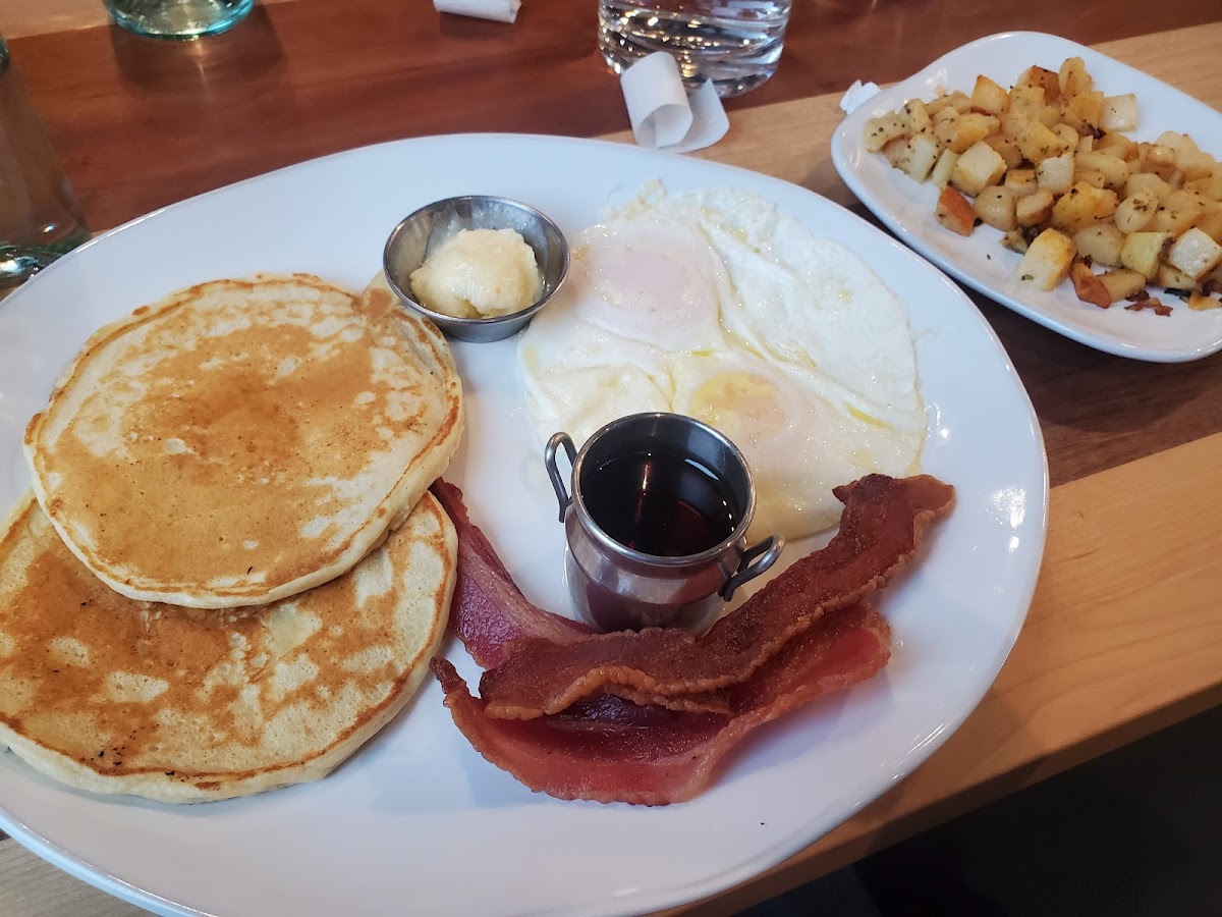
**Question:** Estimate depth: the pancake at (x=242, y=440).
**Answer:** 32.2 cm.

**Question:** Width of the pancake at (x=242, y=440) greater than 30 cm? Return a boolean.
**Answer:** False

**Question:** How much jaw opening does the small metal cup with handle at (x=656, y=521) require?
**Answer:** 5.7 cm.

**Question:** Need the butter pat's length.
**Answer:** 4.1 cm.

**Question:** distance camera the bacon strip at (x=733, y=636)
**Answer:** 28.9 cm.

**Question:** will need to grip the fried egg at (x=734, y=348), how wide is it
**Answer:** 12.8 cm.

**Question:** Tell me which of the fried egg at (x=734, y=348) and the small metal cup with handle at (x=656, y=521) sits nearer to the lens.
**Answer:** The small metal cup with handle.

